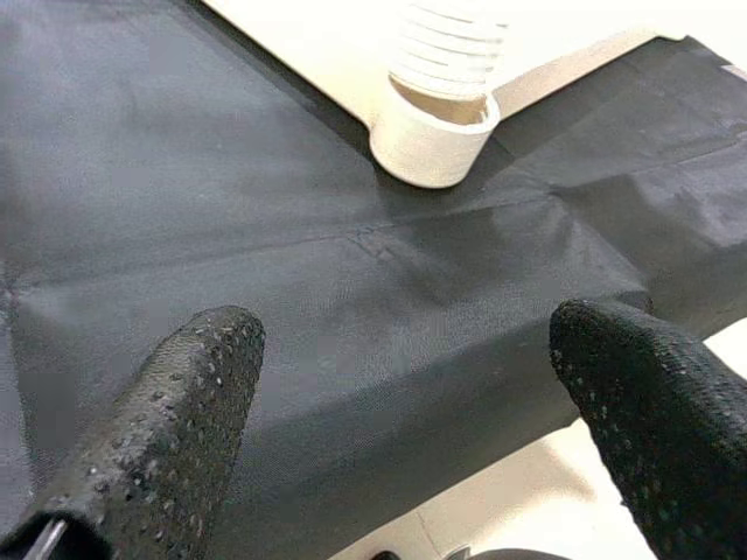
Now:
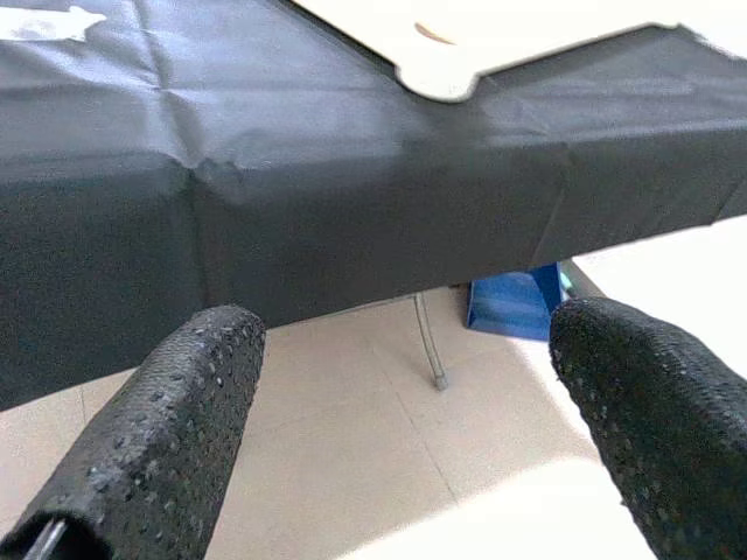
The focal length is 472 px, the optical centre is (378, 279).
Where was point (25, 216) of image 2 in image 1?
out of view
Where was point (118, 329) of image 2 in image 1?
out of view
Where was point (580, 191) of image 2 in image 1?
hidden
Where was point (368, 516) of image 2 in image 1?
out of view
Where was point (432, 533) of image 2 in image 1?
out of view
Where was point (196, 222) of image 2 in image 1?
out of view
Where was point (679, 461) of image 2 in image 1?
on the gripper
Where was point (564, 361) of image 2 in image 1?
on the gripper
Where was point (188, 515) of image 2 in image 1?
on the gripper
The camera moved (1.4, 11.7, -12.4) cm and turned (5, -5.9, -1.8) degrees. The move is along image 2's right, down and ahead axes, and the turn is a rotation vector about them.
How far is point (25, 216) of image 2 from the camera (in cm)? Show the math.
In image 1: out of view, so can't triangulate
Estimated depth: about 19.0 cm
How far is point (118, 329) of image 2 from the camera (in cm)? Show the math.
In image 1: out of view, so can't triangulate
Estimated depth: about 22.9 cm
